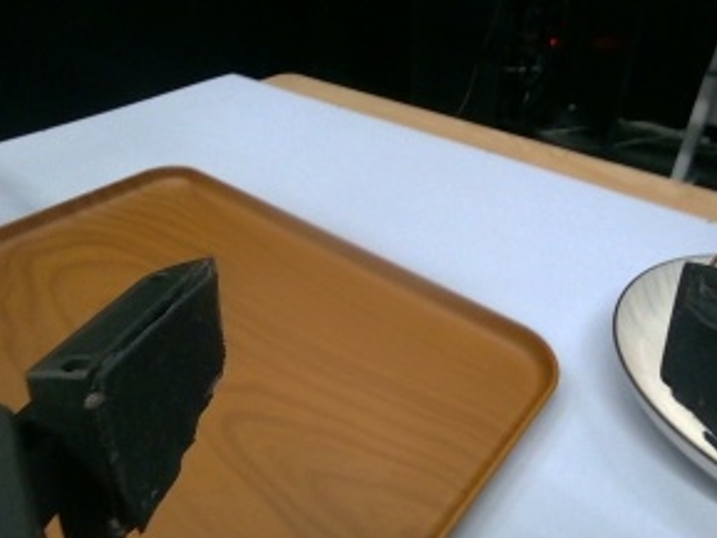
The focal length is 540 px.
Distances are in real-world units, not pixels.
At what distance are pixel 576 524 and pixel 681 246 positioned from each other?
0.248 metres

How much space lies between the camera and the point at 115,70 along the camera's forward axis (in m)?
1.109

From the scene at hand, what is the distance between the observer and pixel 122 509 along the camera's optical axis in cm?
6.8

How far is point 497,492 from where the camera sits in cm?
23.5

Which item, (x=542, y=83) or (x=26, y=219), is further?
(x=542, y=83)

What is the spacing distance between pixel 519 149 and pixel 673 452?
15.33 inches

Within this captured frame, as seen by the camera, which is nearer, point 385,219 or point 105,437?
point 105,437

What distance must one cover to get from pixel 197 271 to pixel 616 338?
0.806 ft

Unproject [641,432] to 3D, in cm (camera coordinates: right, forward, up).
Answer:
(13.8, 25.6, -8.0)

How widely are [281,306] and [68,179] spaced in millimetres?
279

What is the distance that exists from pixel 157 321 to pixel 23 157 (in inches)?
21.85

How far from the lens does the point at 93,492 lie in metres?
0.067

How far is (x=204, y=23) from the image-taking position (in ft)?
4.075

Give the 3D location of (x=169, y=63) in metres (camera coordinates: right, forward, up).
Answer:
(-0.413, 1.202, 0.454)

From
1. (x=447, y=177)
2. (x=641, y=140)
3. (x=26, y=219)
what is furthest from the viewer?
(x=641, y=140)

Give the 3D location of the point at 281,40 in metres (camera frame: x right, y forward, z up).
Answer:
(-0.204, 1.448, 0.613)

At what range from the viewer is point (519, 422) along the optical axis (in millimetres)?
258

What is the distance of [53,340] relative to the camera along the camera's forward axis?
321 mm

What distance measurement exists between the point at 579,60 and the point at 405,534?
2.208m

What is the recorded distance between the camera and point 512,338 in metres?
0.304

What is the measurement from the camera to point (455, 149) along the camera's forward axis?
52.3cm

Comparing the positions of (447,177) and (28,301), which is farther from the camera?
(447,177)

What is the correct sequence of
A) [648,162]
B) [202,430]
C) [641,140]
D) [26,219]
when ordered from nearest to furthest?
[202,430]
[26,219]
[648,162]
[641,140]
